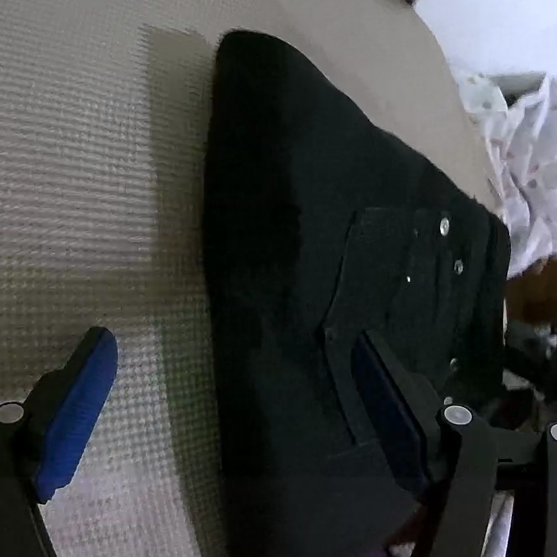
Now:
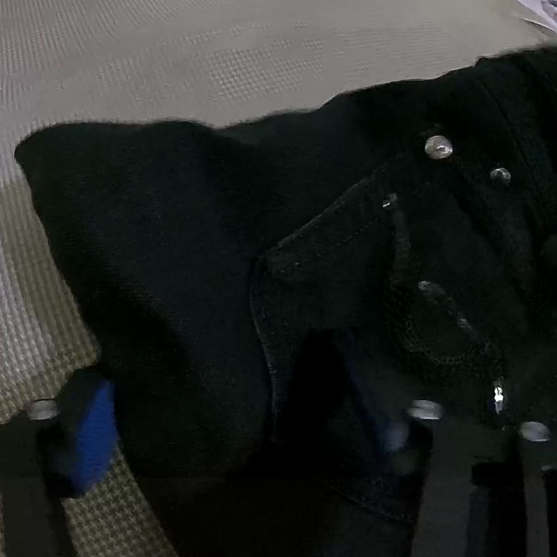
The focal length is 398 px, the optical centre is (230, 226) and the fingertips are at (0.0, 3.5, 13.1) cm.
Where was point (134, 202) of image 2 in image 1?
[315, 138]
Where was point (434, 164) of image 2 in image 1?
[438, 233]
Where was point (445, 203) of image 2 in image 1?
[431, 258]
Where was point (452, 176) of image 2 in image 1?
[441, 247]
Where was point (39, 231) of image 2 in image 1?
[199, 102]
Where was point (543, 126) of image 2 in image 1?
[486, 255]
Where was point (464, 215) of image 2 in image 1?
[434, 274]
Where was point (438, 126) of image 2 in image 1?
[449, 213]
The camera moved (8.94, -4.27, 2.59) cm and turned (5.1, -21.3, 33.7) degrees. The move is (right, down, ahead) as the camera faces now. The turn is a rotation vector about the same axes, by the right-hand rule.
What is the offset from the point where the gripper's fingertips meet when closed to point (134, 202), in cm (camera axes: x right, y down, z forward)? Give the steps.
Match in image 1: (315, 138)
Lens distortion: small
Without the rotation = (315, 138) rotated by (-5.1, 21.3, -33.7) degrees = (413, 83)
Parallax in x = 413 − 134 = 279 px
Pixels from centre = 413 − 230 = 183 px
Depth = (focal length × move right − pixels from centre × move ahead) ÷ parallax = (398 × 8.94 − 183 × 2.59) ÷ 279 = (3558.12 − 473.97) ÷ 279 = 3084.15 ÷ 279 = 11.1 cm
Right of the camera = (x − centre x) × depth ÷ focal length = (134 − 230) × 11.1 ÷ 398 = -2.7 cm
Down from the camera = (y − centre y) × depth ÷ focal length = (202 − 226) × 11.1 ÷ 398 = -0.7 cm
From the fingertips = (right, down, depth) − fingertips = (-2.7, -0.7, 11.1) − (0.0, 3.5, 13.1) = (-2.7, -4.2, -2.0) cm
Between the fingers? no
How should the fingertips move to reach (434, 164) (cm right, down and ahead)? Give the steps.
Match in image 1: (438, 233)
Lens distortion: noticeable, but triangulation still works here
Without the rotation = (438, 233) rotated by (-5.1, 21.3, -33.7) degrees = (637, 69)
Parallax in x = 637 − 434 = 203 px
Pixels from centre = 637 − 230 = 407 px
Depth = (focal length × move right − pixels from centre × move ahead) ÷ parallax = (398 × 8.94 − 407 × 2.59) ÷ 203 = (3558.12 − 1054.13) ÷ 203 = 2503.99 ÷ 203 = 12.3 cm
Right of the camera ≈ 7.0 cm
Down from the camera ≈ -2.1 cm
From the fingertips = (right, down, depth) − fingertips = (7.0, -2.1, 12.3) − (0.0, 3.5, 13.1) = (7.0, -5.6, -0.8) cm
Between the fingers? no
